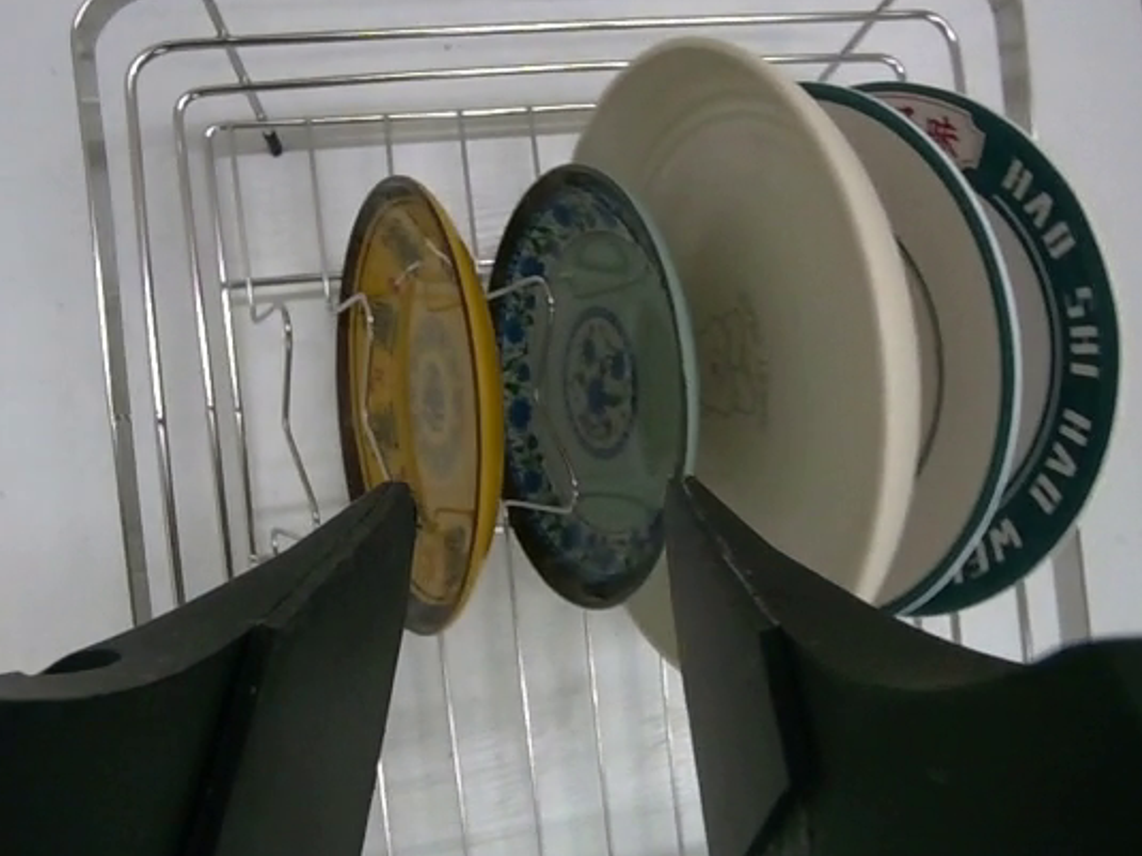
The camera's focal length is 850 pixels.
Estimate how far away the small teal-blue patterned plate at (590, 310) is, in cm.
27.2
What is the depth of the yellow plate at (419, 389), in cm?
27.7
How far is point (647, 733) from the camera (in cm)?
37.6
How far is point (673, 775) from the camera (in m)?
0.377
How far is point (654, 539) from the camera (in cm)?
25.9
